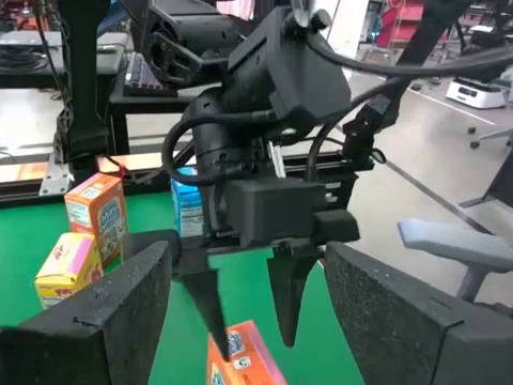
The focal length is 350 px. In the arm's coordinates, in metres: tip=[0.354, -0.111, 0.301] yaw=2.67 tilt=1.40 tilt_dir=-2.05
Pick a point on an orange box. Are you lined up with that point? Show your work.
Orange box: pixel (245, 353)
Where the gripper would land if lowered straight down: below the image
Gap right in the image ≈ 0.019 m
Gap up in the image ≈ 0.088 m
Image right, in the arm's axes = (cos(yaw), sin(yaw)) = (cos(2.67), sin(2.67)) = (-0.891, 0.454)
Image up, in the arm's axes = (-sin(yaw), cos(yaw)) = (-0.454, -0.891)
Move = gap right × image right + gap up × image up = 0.019 × (-0.891, 0.454) + 0.088 × (-0.454, -0.891) = (-0.057, -0.070) m
Target = tip + move = (0.354, -0.111) + (-0.057, -0.070) = (0.297, -0.181) m
Length of the move = √((-0.057)² + (-0.070)²) = 0.090 m
Lined up (within 0.02 m)? 0.090 ≥ 0.02, so no
